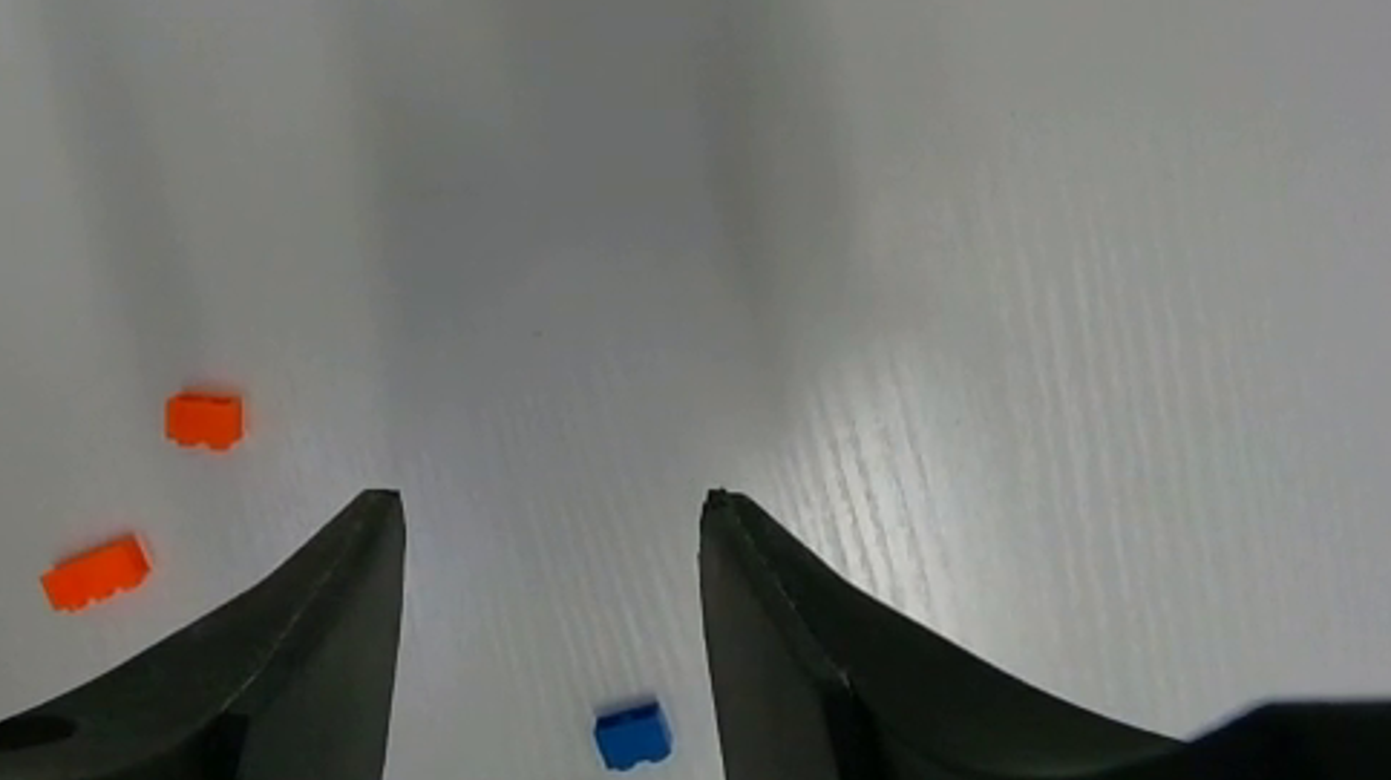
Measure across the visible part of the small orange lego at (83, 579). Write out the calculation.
Real size ~ 2.7 cm
Opposite edges: (46, 595), (145, 555)
Apparent size = sqrt((145 - 46)**2 + (595 - 555)**2) = 107 px
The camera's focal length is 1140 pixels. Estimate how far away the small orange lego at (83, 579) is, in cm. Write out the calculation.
Depth = focal length * real size / apparent size = 1140 * 2.7 / 107 = 28.8 cm
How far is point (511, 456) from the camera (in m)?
0.260
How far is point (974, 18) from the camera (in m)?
0.232
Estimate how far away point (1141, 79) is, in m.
0.230
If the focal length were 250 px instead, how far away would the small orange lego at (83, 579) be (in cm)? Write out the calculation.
Depth = focal length * real size / apparent size = 250 * 2.7 / 107 = 6.3 cm
